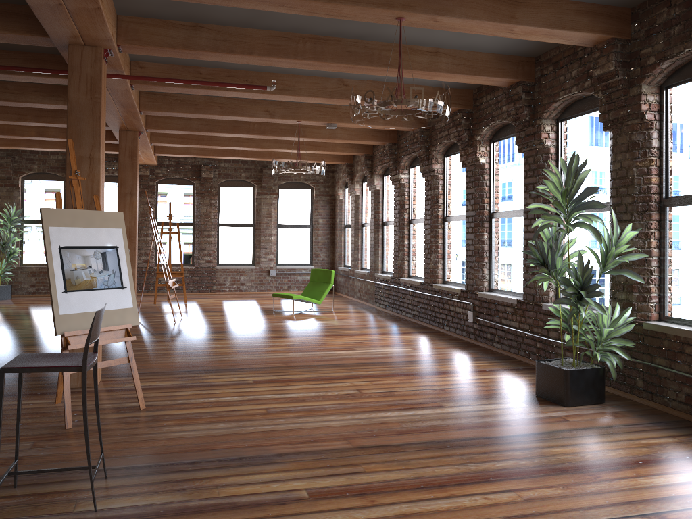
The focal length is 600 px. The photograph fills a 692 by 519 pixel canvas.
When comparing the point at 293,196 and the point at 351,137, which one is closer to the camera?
the point at 351,137

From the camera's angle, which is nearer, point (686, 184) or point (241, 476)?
point (241, 476)

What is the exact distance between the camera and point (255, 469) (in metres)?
3.51

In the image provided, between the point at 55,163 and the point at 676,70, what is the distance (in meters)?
12.9

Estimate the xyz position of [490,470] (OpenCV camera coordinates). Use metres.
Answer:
(0.85, 1.41, 3.52)

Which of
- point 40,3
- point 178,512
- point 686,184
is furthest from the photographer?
point 686,184

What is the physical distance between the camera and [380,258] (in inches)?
479

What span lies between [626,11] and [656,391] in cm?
323

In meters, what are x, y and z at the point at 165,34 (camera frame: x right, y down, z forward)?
(-1.69, -1.85, 5.59)

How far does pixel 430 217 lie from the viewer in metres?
9.47

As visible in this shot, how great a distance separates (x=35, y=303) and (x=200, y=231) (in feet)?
13.0

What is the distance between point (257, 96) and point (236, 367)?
3303 mm

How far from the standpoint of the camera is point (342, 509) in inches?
118

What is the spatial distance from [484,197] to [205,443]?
5.20 m

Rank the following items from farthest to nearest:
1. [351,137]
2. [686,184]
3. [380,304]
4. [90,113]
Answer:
[380,304] > [351,137] > [90,113] > [686,184]

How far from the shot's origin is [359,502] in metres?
3.08

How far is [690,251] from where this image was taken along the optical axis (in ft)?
15.8

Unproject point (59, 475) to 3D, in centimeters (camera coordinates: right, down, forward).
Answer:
(-162, 138, 338)

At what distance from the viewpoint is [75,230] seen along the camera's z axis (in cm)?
461

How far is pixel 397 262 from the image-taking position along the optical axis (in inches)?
428

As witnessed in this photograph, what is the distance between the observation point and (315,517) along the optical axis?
9.51 feet

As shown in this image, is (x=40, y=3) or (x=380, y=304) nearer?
(x=40, y=3)

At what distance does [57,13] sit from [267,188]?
1037 centimetres
